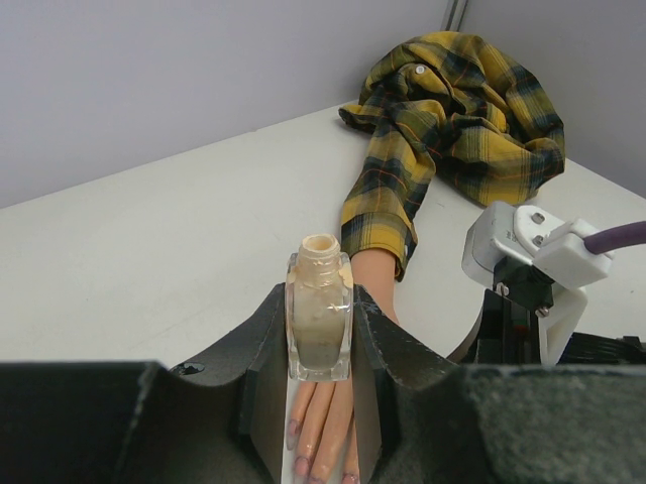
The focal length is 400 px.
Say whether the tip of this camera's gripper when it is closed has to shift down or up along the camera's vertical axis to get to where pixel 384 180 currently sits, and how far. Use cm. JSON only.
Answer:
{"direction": "up", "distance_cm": 9.8}

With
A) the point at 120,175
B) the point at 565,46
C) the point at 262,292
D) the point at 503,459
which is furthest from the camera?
the point at 565,46

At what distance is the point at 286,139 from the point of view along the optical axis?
0.603m

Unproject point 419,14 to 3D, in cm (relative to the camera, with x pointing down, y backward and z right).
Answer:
(-41.3, -69.4, 16.6)

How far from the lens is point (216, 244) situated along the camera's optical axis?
43.8 cm

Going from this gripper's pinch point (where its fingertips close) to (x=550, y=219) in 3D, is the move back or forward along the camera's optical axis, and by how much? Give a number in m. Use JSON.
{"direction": "forward", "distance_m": 0.033}

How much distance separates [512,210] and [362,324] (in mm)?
116

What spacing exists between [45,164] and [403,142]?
43.6 cm

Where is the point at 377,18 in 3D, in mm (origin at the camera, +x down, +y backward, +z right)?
(-373, -637, 84)

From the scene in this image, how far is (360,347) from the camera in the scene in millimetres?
97

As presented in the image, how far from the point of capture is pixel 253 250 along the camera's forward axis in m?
0.437

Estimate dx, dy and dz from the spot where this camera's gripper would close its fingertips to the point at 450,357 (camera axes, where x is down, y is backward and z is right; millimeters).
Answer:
(57, -117, 86)

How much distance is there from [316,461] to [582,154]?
663mm

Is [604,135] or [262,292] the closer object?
[262,292]

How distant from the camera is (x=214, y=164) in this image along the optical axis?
0.541m

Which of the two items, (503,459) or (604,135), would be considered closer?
(503,459)

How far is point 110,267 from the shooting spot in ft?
1.316

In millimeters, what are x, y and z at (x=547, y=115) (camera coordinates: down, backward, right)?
(-186, -547, 310)

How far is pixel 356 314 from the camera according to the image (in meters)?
0.116

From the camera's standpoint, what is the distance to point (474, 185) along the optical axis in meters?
0.525

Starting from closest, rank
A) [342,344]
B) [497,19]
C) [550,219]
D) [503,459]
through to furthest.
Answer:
[503,459] → [342,344] → [550,219] → [497,19]

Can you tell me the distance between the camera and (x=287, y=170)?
546mm

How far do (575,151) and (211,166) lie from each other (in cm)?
60.1

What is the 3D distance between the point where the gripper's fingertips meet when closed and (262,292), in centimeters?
25.8

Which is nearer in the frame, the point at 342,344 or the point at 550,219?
the point at 342,344

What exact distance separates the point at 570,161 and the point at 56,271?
739 mm

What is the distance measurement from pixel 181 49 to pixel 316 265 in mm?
460
